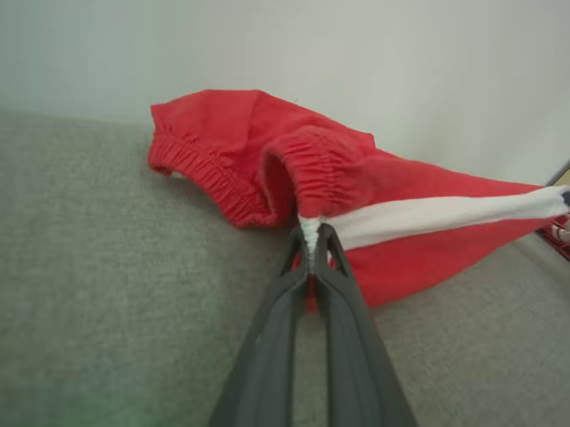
Query: Nearer to camera: pixel [217, 351], or pixel [78, 392]?
Result: Pixel [78, 392].
Query: Could you estimate how far pixel [153, 359] is from the camera? Roughly is fine.
Result: 8 cm.
Query: Where along the depth axis is pixel [408, 328], counting from the camera? Roughly is fine.
Result: 14 cm.
Query: What's the 3D distance pixel [437, 365] to pixel [217, 351]? Roughly is fine.
Result: 10 cm.
